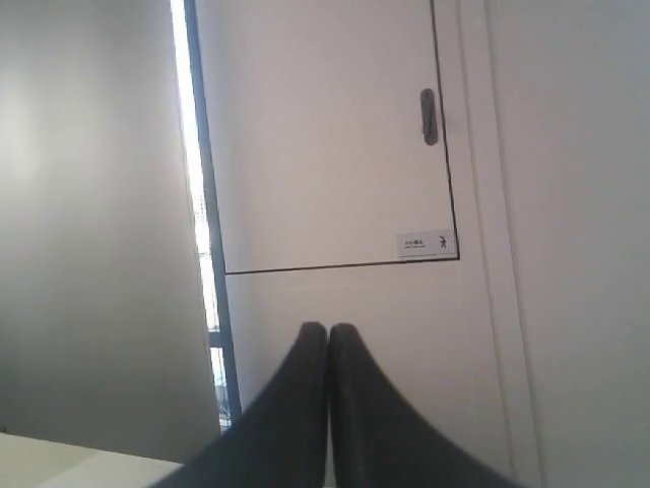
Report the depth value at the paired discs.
no paired discs in view
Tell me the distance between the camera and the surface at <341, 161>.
around 1.078 meters
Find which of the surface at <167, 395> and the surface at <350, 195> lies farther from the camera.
the surface at <167, 395>
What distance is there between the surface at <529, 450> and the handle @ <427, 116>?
around 0.651 meters
